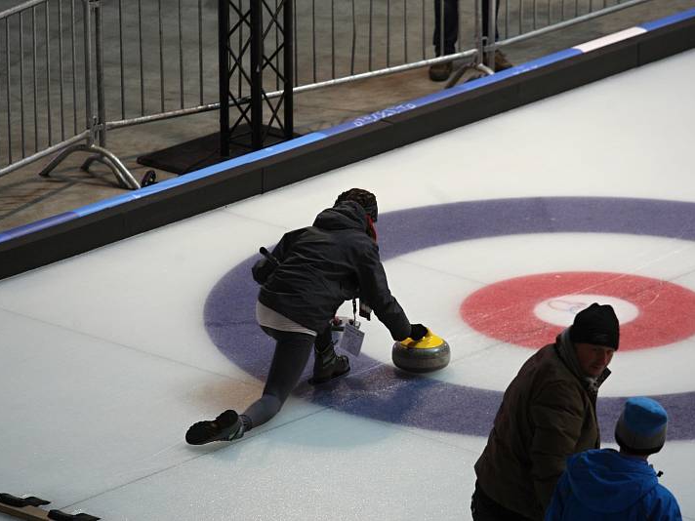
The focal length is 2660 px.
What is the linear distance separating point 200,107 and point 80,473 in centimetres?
904

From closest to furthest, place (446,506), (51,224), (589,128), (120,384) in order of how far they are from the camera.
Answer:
(446,506) → (120,384) → (51,224) → (589,128)

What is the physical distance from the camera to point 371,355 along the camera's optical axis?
14.7m

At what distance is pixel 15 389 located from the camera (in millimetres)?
14105

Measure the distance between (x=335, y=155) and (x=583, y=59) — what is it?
3.63 meters

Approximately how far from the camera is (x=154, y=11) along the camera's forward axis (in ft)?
98.5

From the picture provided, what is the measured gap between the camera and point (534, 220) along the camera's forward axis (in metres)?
18.2

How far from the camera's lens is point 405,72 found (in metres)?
25.8

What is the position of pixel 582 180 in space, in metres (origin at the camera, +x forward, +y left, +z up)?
(19.46, -1.72, 0.59)

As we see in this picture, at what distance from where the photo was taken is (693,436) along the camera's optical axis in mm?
12850

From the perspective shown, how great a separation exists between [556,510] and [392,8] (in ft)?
69.1

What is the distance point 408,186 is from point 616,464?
445 inches

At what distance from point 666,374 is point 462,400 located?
1168 millimetres

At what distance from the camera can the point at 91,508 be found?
1194 centimetres

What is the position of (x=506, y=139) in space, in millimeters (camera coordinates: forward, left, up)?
(21040, -1256, 963)

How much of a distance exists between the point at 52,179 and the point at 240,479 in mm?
9143

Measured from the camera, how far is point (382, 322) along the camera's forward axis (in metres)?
14.0

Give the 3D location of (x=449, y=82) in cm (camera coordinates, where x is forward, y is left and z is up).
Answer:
(2345, -90, 157)

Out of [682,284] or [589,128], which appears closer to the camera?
[682,284]

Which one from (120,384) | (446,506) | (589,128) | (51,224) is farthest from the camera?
(589,128)

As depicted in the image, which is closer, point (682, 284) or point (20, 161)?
point (682, 284)

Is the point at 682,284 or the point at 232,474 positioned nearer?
the point at 232,474

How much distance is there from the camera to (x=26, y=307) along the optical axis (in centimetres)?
1601
